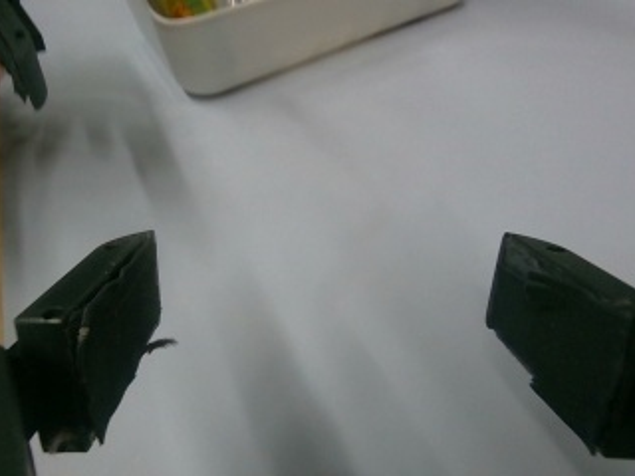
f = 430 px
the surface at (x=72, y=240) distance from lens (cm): 19.2
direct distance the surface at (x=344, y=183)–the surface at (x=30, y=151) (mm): 186
